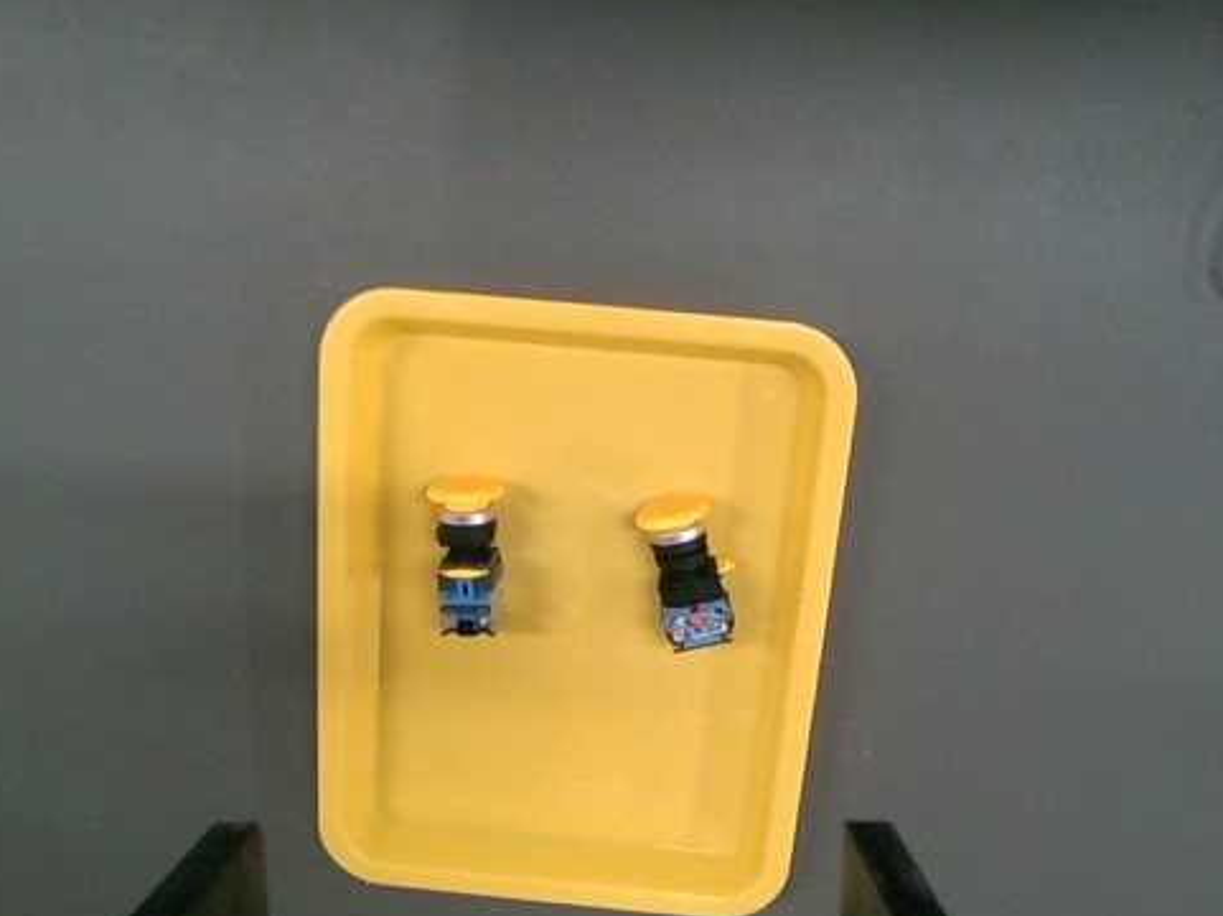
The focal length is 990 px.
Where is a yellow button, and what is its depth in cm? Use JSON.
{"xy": [675, 512], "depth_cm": 49.9}
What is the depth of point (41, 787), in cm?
59.5
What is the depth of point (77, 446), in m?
0.539
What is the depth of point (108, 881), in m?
0.609
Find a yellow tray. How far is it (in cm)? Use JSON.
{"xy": [555, 759], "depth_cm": 56.8}
